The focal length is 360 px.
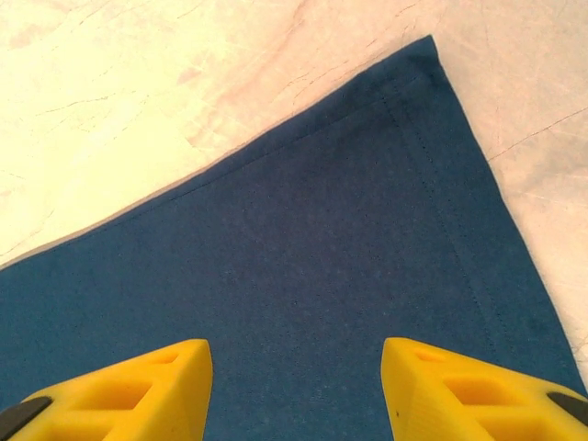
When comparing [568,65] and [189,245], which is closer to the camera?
[568,65]

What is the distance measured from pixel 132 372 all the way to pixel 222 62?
0.505 ft

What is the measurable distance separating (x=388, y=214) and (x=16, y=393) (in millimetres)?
263

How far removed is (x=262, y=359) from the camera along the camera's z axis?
18.0cm

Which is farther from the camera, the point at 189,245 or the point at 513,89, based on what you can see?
the point at 189,245

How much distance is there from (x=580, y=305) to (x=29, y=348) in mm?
296

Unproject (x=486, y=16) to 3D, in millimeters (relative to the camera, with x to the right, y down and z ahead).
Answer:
(79, -83, 144)

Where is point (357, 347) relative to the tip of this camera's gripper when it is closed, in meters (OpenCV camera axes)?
(0.030, 0.023, 0.072)

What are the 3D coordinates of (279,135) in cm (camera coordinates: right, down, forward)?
(-0.5, -4.1, 17.2)

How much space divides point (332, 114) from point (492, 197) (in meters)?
0.08

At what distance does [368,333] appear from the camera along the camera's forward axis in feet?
0.54

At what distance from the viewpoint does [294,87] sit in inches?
6.67

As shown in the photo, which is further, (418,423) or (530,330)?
(530,330)

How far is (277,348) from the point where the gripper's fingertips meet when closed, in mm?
89

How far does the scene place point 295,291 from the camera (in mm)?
173

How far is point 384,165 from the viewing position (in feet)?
0.52

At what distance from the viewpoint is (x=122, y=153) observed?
201 mm

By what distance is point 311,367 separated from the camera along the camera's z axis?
172 mm

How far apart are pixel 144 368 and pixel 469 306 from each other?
0.13 metres

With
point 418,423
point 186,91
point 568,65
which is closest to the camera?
point 418,423

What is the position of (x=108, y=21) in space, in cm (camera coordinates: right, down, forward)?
(-10.1, -11.2, 20.0)

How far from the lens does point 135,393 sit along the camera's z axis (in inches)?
2.79

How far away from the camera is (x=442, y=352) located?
7.9 cm

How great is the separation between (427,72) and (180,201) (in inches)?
5.24

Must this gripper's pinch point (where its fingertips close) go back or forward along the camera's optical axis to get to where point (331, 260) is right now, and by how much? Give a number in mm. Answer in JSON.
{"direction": "forward", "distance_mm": 74}

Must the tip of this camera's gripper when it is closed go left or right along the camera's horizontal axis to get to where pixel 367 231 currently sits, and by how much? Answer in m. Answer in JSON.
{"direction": "right", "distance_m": 0.033}

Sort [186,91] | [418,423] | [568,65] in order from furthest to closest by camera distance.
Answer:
[186,91] → [568,65] → [418,423]
